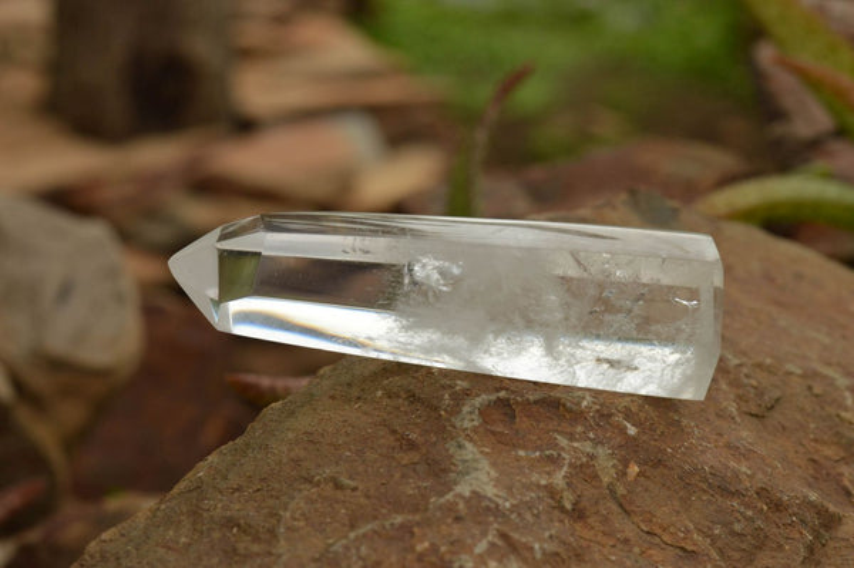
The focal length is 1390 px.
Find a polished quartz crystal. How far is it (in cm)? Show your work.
Location: (473, 295)
Edges: (170, 265), (716, 321)
Apparent size = √((716 − 170)² + (321 − 265)²) = 549 px
True size ≈ 9.8 cm
Distance from the camera = focal length × true size ÷ apparent size = 1390 × 9.8 ÷ 549 = 24.8 cm
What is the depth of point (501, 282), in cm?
24.6
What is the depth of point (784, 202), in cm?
33.0
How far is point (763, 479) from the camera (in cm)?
24.4
